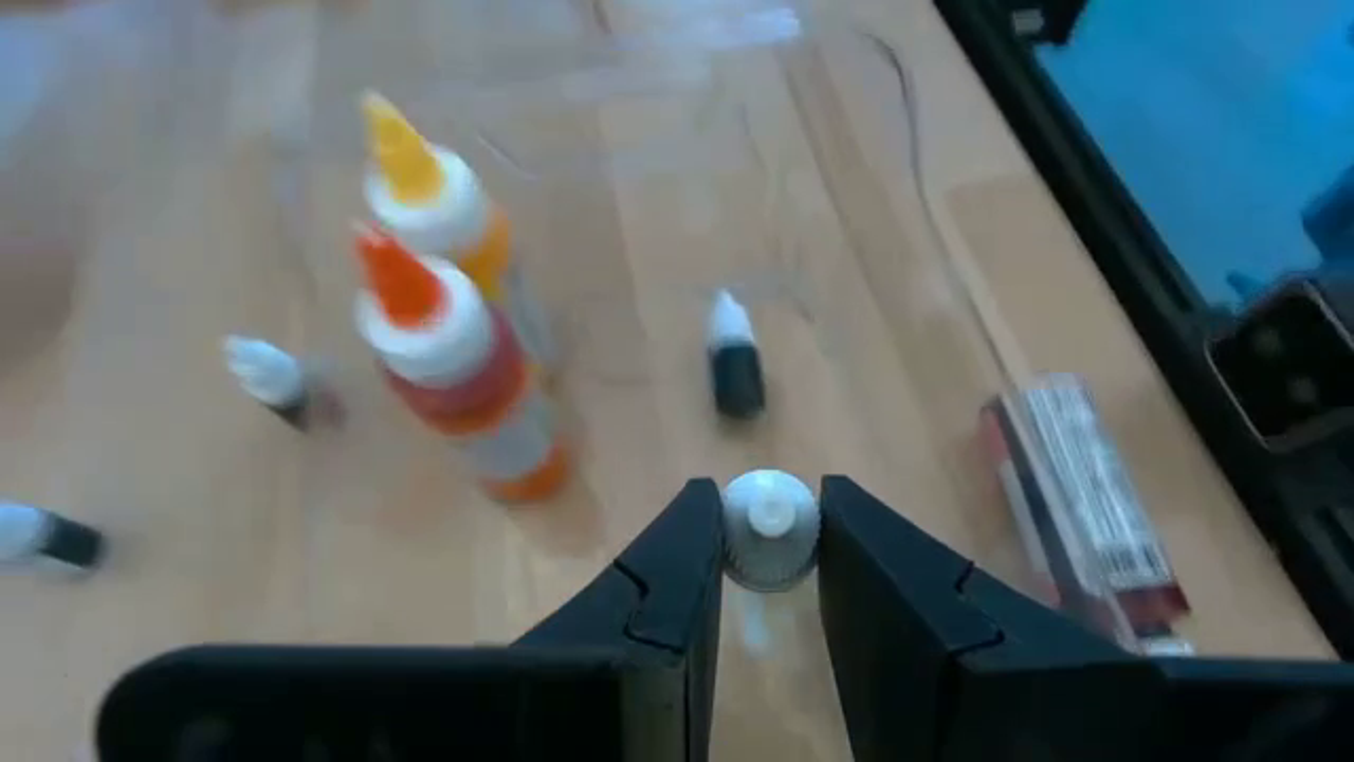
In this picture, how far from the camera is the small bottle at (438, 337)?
16 centimeters.

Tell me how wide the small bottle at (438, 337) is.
3 centimeters.

